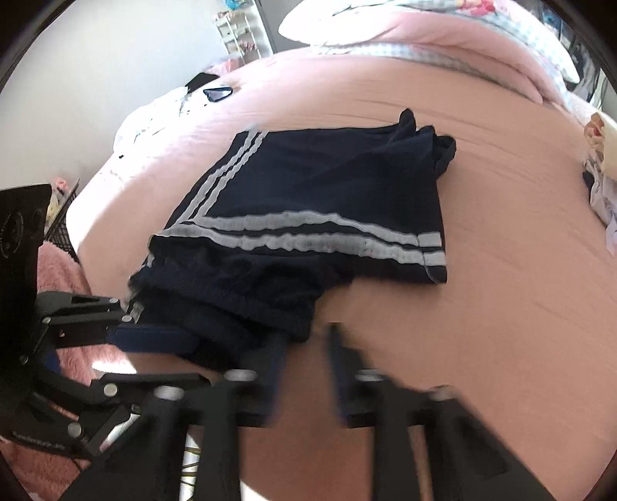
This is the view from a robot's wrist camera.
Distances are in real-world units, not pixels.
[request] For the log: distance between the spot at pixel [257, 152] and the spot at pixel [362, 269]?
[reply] Best guess: 0.157 meters.
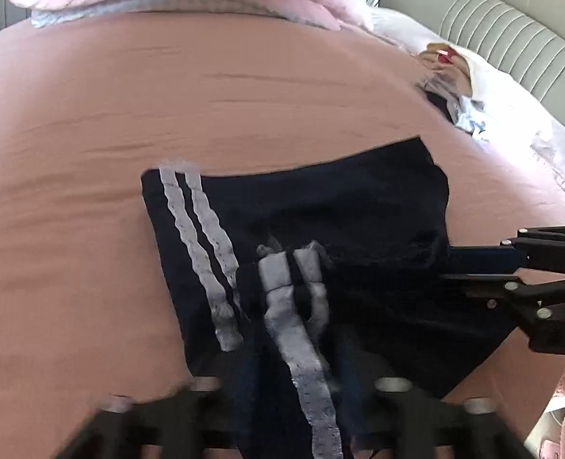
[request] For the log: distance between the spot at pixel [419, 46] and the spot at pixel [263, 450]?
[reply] Best guess: 0.920 meters.
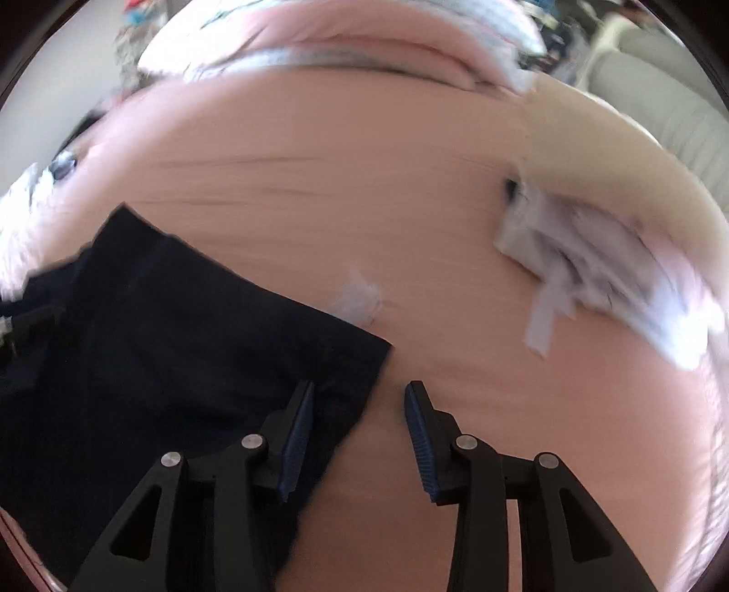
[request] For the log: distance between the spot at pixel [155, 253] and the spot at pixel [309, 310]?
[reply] Best guess: 0.108 meters.
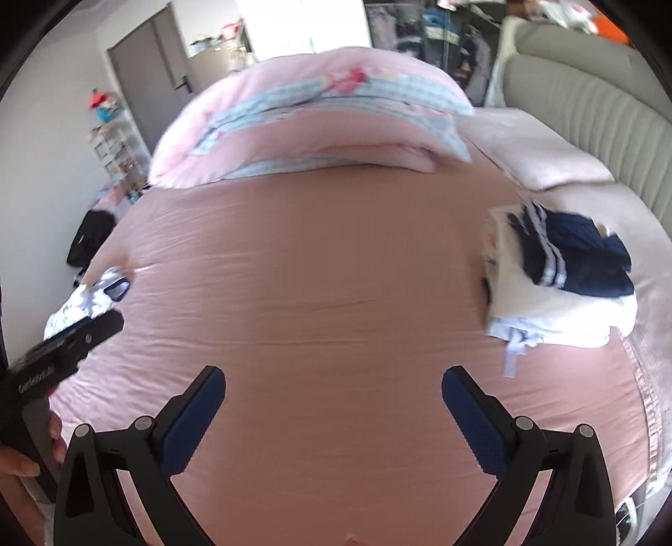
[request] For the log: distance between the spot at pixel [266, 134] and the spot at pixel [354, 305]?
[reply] Best guess: 0.487 meters.
